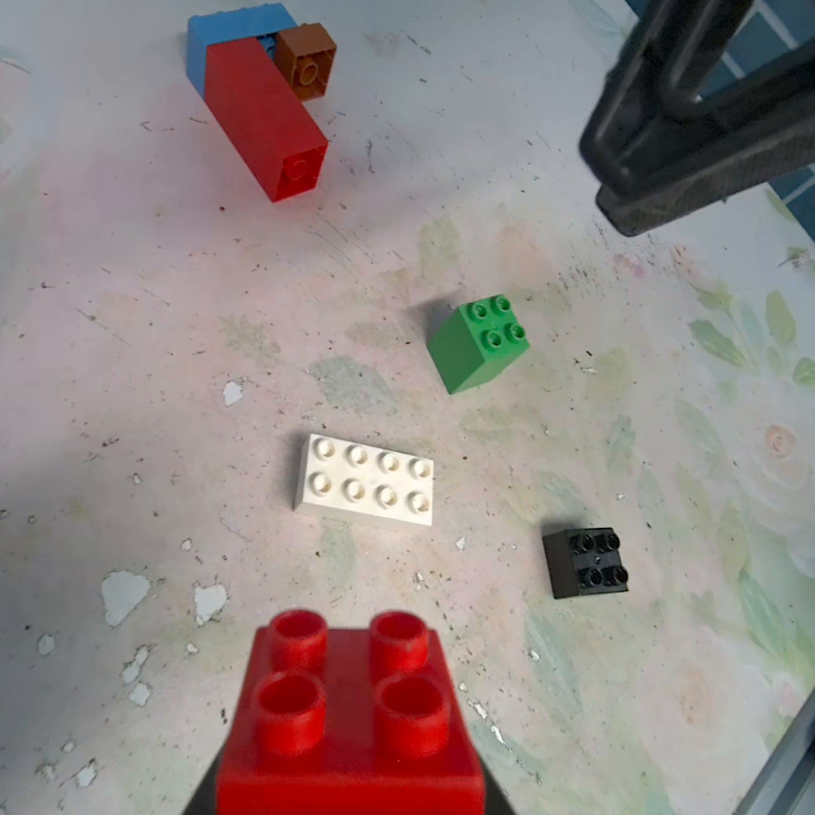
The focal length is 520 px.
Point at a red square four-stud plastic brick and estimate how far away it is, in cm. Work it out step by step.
Location: (347, 745)
Edge pixels: (226, 740), (471, 740)
Span in pixels = 471 - 226 = 245 px
Actual span: about 3.0 cm
Distance = focal length * actual span / span in pixels = 520 * 3.0 / 245 = 6.4 cm
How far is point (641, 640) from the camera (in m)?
0.281
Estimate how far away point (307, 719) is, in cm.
6.2
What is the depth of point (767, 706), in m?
0.293
